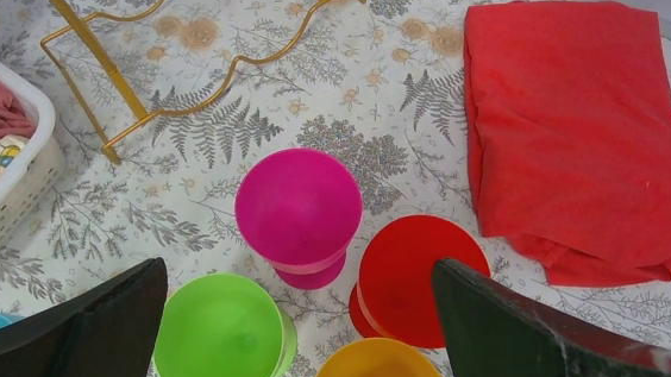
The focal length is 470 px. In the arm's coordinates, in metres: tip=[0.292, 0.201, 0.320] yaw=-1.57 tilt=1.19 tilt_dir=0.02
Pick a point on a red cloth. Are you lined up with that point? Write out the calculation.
Red cloth: at (565, 131)
Where the gripper would land if it went straight down: (324, 328)
Error right in the image ≈ 0.241 m
Error up in the image ≈ 0.183 m
Image right, in the arm's axes = (cos(yaw), sin(yaw)) = (cos(-1.57), sin(-1.57)) = (0.001, -1.000)
Image up, in the arm's axes = (-sin(yaw), cos(yaw)) = (1.000, 0.001)
Move = error right * image right + error up * image up = 0.241 * (0.001, -1.000) + 0.183 * (1.000, 0.001) = (0.183, -0.241) m
Goal = tip + move = (0.292, 0.201) + (0.183, -0.241) = (0.475, -0.040) m
Length of the move = sqrt(0.183^2 + (-0.241)^2) = 0.303 m
Lined up (within 0.02 m)? 0.303 >= 0.02, so no
